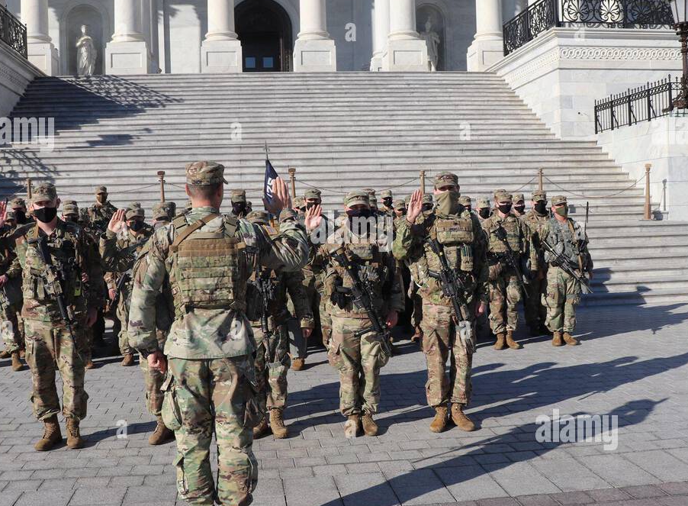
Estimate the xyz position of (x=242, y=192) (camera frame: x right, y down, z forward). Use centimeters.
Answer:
(-96, -57, 781)

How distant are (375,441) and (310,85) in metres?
18.5

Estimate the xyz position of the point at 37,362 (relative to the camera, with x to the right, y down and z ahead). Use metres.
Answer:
(-2.41, 0.86, 6.44)

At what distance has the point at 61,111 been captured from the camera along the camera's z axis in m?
21.6

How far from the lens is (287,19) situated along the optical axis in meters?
34.2

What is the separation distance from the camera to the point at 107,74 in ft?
81.8

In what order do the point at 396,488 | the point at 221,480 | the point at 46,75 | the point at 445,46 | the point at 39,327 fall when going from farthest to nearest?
the point at 445,46, the point at 46,75, the point at 39,327, the point at 396,488, the point at 221,480

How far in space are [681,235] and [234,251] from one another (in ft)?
44.3

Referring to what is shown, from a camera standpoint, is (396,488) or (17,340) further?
(17,340)

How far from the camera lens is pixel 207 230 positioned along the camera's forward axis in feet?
14.4

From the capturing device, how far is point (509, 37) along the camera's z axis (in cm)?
2651

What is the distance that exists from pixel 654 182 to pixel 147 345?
49.7 feet

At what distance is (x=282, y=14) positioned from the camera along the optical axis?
1348 inches

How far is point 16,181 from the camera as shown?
1739 centimetres

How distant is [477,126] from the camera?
2169cm

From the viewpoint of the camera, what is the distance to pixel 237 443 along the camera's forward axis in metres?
4.34

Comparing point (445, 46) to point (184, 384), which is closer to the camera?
point (184, 384)

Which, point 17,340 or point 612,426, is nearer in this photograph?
point 612,426

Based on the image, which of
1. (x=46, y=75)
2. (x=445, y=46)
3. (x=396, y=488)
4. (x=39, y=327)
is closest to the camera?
(x=396, y=488)

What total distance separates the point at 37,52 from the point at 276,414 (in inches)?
882

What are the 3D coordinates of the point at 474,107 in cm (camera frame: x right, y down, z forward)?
(363, -401, 2267)

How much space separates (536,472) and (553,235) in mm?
5839

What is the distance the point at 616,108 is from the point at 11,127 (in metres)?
15.2
